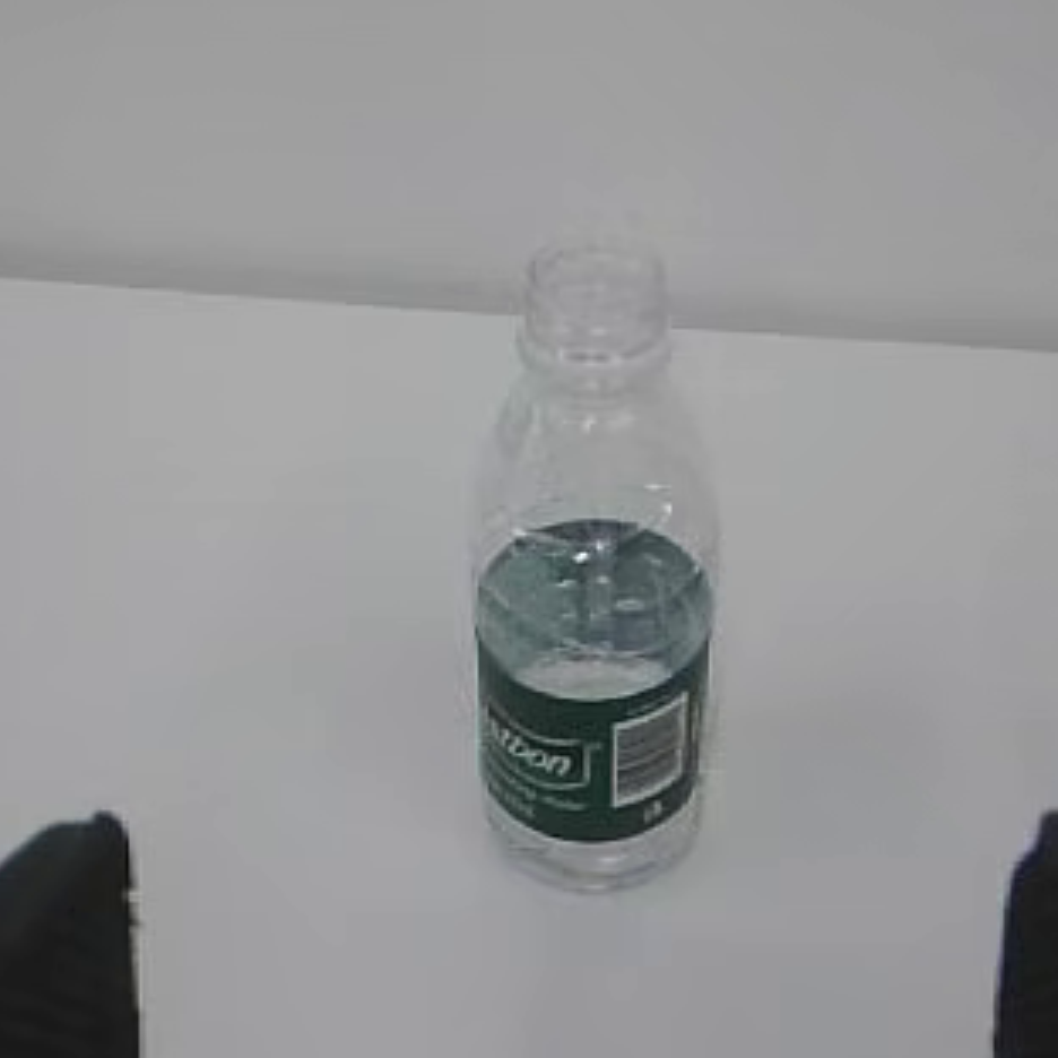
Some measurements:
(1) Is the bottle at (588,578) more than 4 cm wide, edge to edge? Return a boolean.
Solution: True
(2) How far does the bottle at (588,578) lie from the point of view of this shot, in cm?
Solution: Estimated at 36.8 cm.
